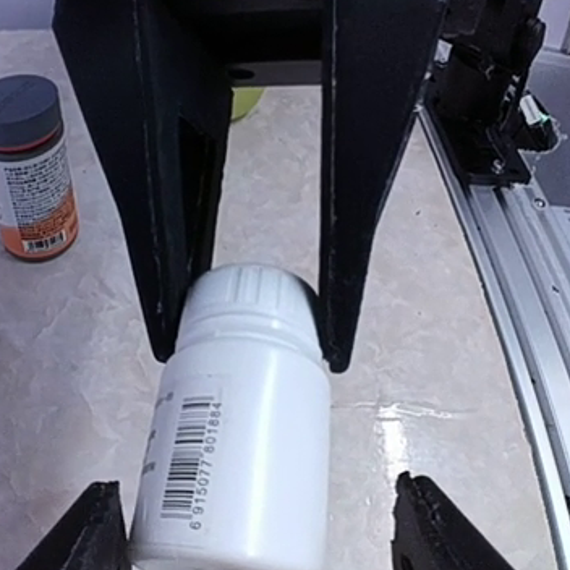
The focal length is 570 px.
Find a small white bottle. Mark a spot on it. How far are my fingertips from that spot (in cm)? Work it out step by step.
Where the fingertips would meet: at (260, 506), depth ≈ 9.4 cm
Small white bottle: at (230, 506), depth ≈ 7.7 cm
Ahead = object depth - fingertip depth = 7.7 - 9.4 = -1.7 cm
Right of the fingertips ≈ -0.5 cm
Down from the fingertips ≈ -0.9 cm
Distance = √(ahead² + right² + down²) = √((-1.7)² + (-0.5)² + (-0.9)²) = 2.0 cm
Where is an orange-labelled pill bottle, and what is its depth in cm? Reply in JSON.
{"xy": [15, 112], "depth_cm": 28.1}
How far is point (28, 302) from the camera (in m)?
0.33
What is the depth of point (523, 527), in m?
0.25
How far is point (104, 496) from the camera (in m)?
0.09
